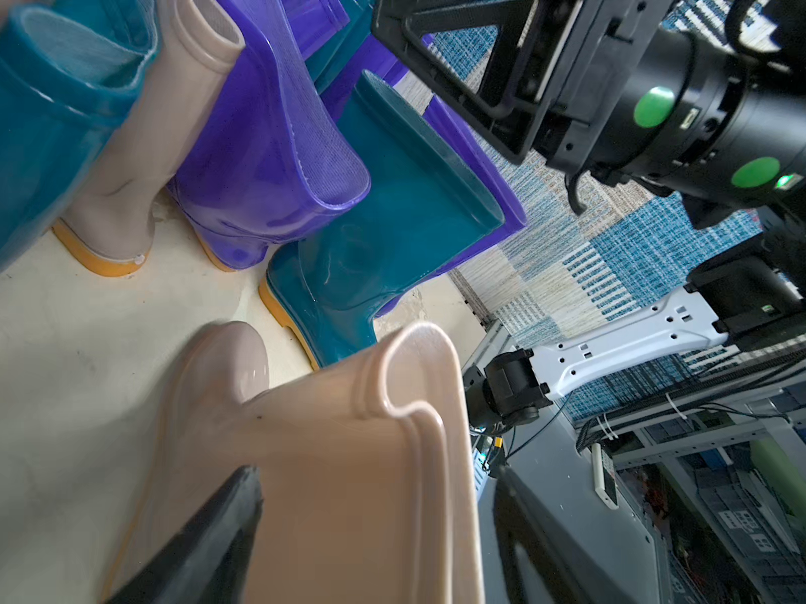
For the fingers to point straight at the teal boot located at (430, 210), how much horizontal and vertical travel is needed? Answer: 0.045 m right and 0.015 m up should do it.
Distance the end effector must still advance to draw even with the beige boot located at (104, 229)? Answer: 0.231 m more.
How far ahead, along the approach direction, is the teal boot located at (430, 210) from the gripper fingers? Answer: Roughly 0.231 m ahead of the tips.
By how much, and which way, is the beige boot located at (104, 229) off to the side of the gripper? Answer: 0.244 m left, roughly.
